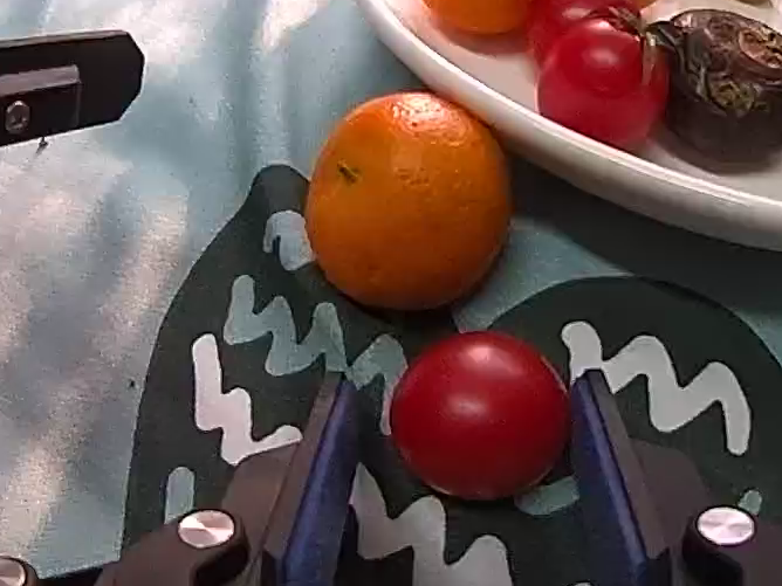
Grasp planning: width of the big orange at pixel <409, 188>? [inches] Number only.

1.6

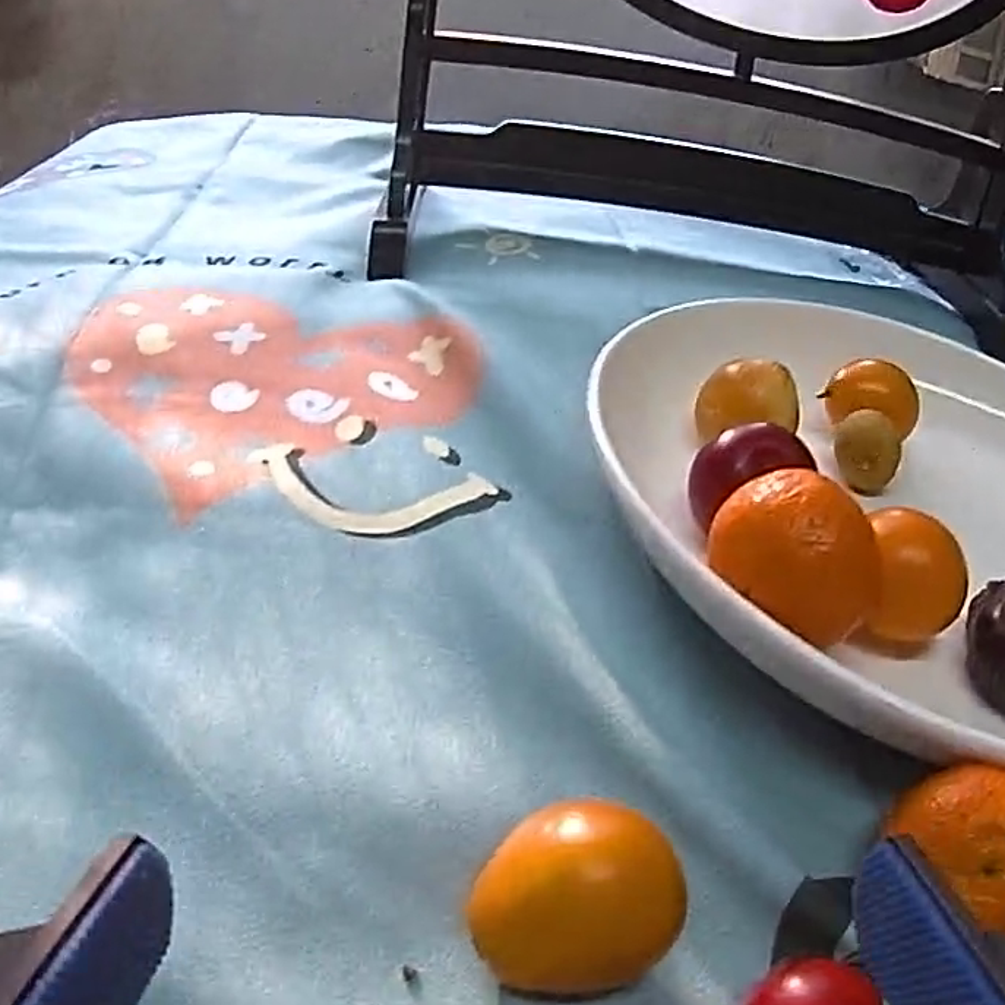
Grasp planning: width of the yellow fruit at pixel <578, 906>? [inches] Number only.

1.6

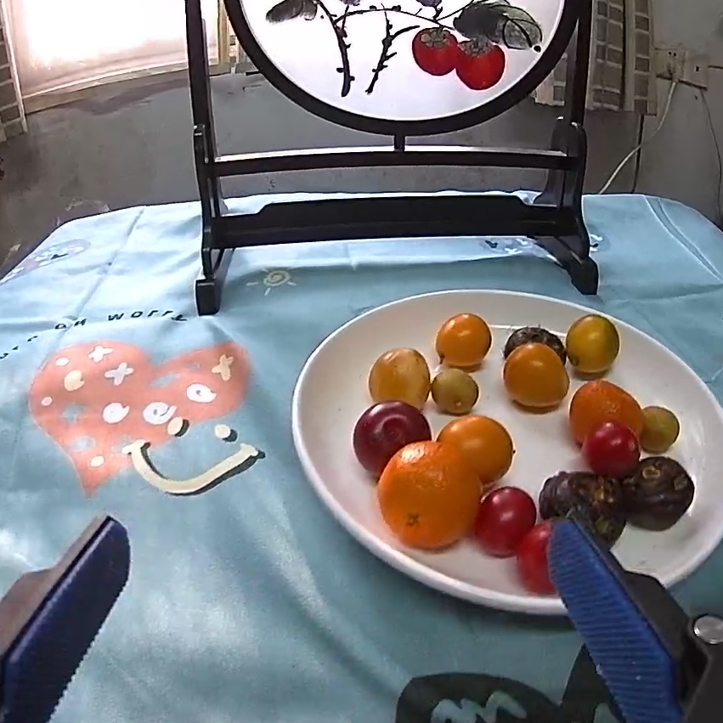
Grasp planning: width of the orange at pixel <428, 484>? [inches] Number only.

1.7

